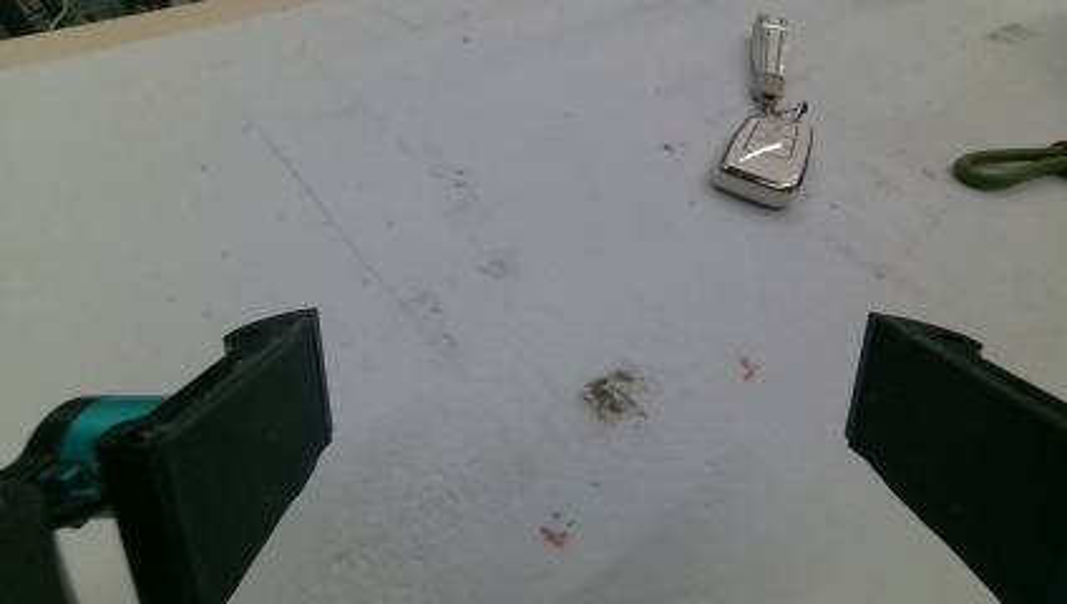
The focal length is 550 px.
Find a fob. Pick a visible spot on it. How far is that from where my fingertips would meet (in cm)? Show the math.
Where the fingertips would meet: at (580, 338), depth ≈ 11.4 cm
Fob: at (761, 169), depth ≈ 26.6 cm
Ahead = object depth - fingertip depth = 26.6 - 11.4 = 15.2 cm
Right of the fingertips ≈ 10.1 cm
Down from the fingertips ≈ -7.2 cm
Straight-line distance = sqrt(ahead^2 + right^2 + down^2) = sqrt(15.2^2 + 10.1^2 + (-7.2)^2) = 19.6 cm
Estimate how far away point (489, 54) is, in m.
0.345
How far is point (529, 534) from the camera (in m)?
0.167
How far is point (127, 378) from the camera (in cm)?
18.8
